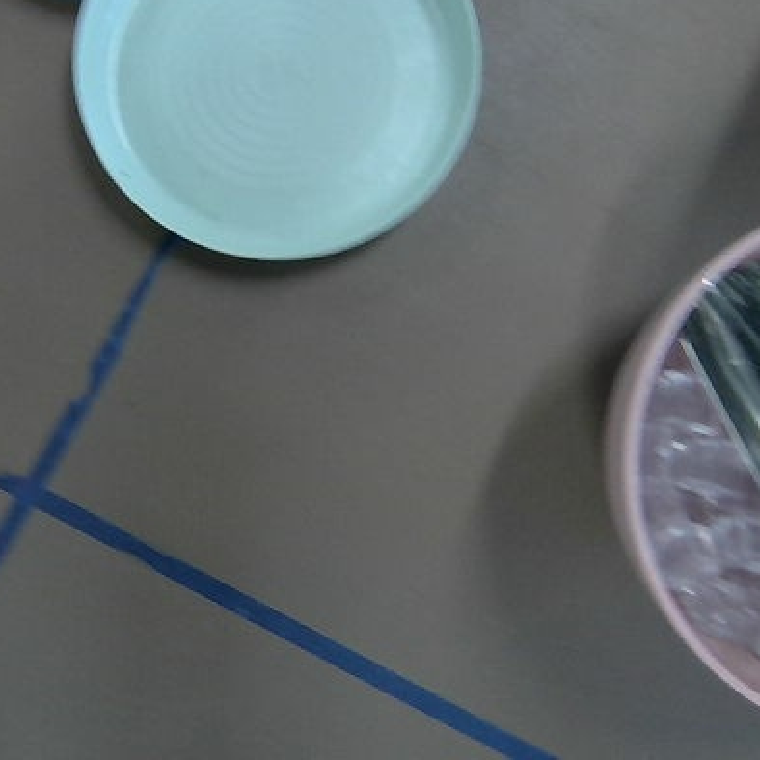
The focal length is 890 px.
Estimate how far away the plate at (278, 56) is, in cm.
41.3
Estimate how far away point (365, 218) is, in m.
0.413
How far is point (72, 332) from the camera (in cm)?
41.5
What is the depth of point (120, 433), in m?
0.411
